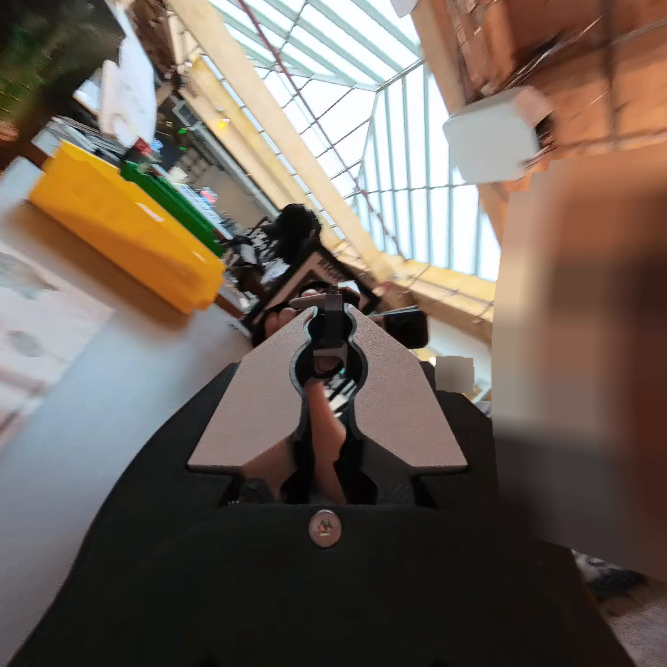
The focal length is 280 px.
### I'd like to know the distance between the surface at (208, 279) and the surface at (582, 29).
~2920 millimetres

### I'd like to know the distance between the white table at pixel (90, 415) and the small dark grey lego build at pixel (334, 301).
~214 millimetres

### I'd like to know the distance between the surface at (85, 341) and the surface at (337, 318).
~280 millimetres

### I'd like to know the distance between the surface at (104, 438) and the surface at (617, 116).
~3210 millimetres

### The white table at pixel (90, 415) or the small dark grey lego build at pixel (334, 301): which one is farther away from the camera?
The white table is deeper.

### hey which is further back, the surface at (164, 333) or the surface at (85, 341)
It would be the surface at (164, 333).

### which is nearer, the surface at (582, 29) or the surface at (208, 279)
Looks like the surface at (208, 279).

